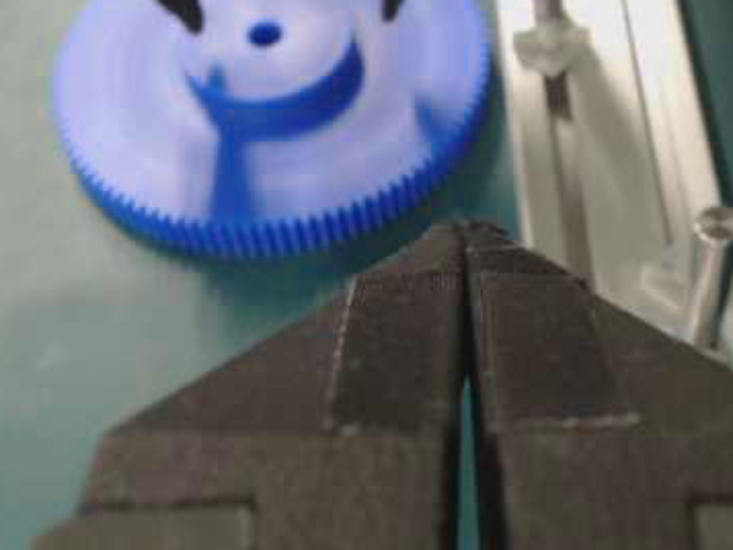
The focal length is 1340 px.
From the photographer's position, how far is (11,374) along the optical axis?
407mm

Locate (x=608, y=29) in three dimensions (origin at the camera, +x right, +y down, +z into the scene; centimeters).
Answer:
(8.2, -8.3, 44.7)

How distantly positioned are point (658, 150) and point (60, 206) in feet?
0.635

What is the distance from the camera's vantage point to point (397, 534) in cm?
8.5

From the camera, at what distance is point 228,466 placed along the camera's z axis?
0.288 feet

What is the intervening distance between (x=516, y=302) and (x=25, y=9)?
408 mm

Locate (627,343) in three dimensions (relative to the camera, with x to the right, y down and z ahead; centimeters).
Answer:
(2.2, 0.6, 11.2)

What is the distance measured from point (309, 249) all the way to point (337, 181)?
0.023 metres

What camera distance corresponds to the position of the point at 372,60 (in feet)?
1.454

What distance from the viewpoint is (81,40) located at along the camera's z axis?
46.1 centimetres

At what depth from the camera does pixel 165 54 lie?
45.1 centimetres

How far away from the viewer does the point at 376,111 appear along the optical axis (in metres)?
0.429

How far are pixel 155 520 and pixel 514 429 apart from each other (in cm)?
2.9

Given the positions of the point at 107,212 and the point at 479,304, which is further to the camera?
the point at 107,212

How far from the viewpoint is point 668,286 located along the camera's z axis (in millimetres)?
377

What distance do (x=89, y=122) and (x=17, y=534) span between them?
0.137 m

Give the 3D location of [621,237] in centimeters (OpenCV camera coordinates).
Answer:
(7.6, -1.1, 39.7)

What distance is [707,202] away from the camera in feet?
1.315

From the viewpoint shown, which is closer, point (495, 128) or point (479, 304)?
point (479, 304)

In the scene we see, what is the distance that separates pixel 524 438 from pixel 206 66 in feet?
1.146
